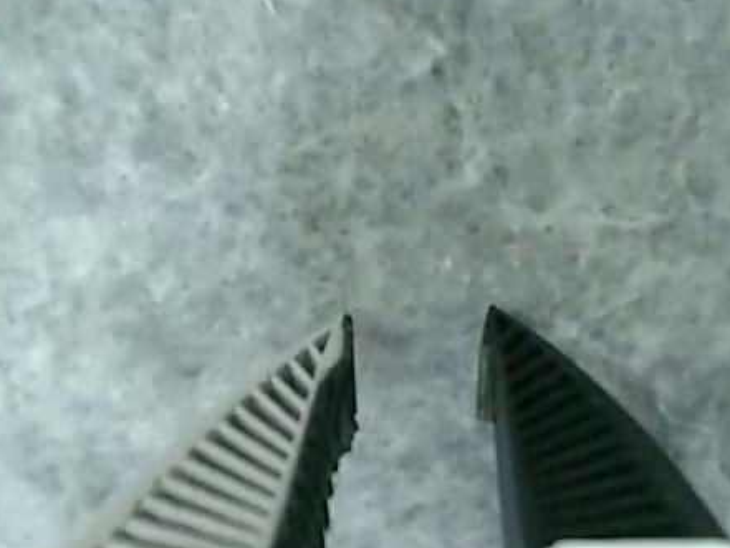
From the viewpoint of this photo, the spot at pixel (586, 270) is 12.6cm away.
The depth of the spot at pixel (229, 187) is 12.7cm.
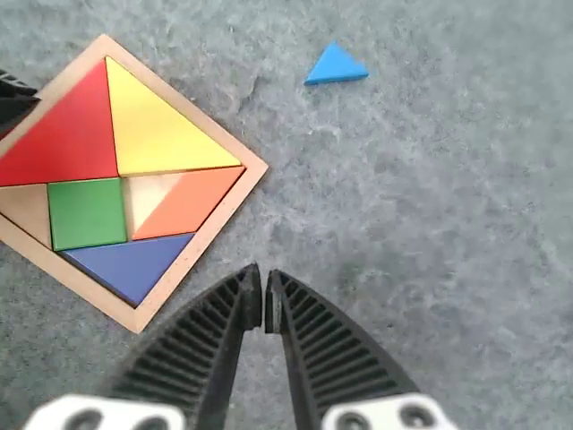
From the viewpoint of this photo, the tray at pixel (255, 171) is 25.2cm away.
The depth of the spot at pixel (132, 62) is 24.7cm.
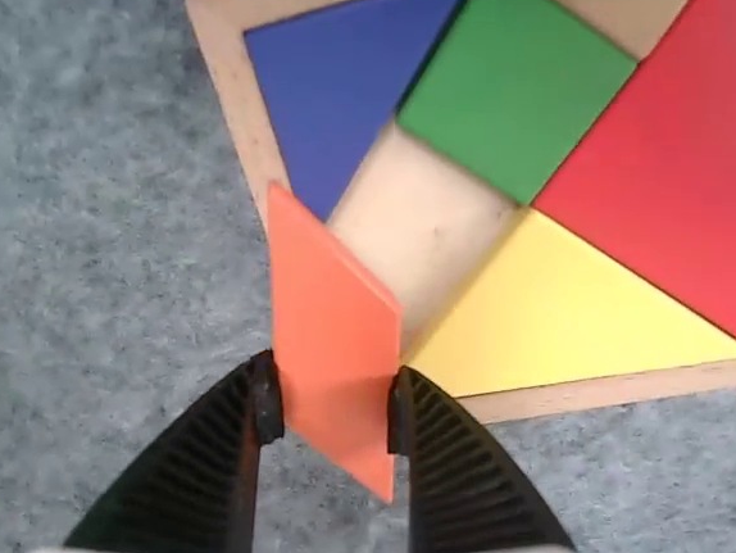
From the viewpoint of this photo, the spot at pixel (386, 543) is 20.2cm away.
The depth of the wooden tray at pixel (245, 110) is 13.7cm.
